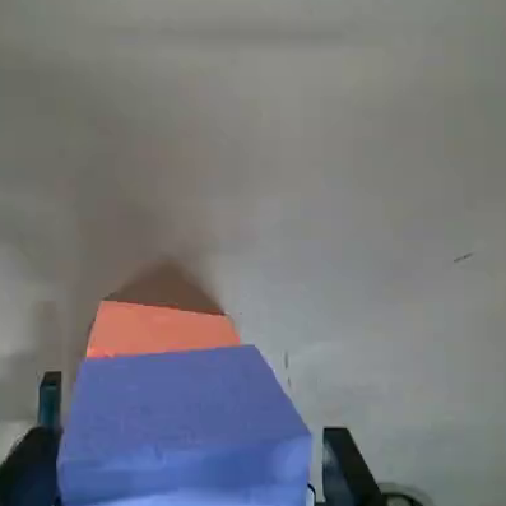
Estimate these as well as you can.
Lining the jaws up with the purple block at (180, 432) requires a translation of 0.001 metres to the left and 0.018 metres up.
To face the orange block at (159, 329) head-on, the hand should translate 0.016 metres to the left and 0.022 metres up.
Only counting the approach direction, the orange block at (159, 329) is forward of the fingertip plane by 0.048 metres.
